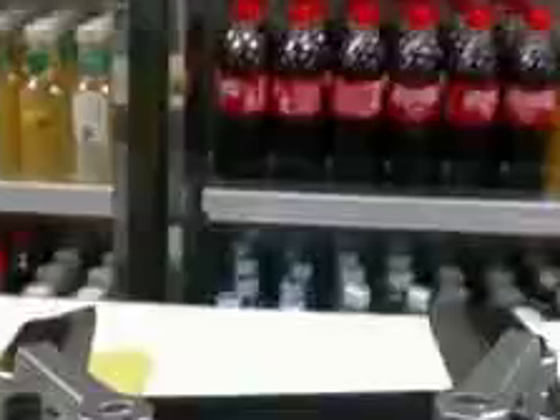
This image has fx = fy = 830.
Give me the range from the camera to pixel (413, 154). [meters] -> About 1.043 meters.
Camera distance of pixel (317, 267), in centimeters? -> About 121.8 centimeters.
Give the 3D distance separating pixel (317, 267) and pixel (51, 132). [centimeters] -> About 42.5 centimeters.
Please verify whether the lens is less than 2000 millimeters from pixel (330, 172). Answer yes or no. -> Yes.
